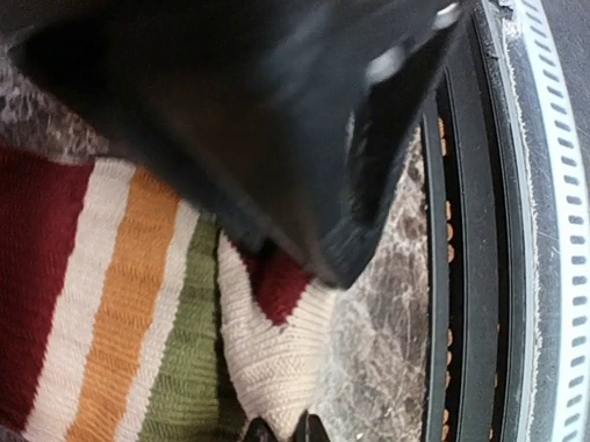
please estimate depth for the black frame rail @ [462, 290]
151 millimetres.
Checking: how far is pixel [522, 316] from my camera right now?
158 millimetres.
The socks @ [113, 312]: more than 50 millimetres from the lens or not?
Yes.
